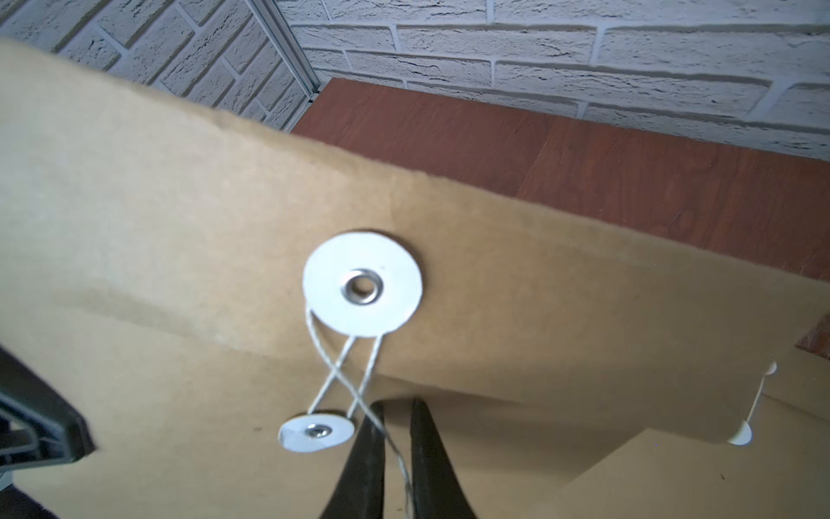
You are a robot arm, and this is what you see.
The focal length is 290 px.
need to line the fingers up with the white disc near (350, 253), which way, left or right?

left

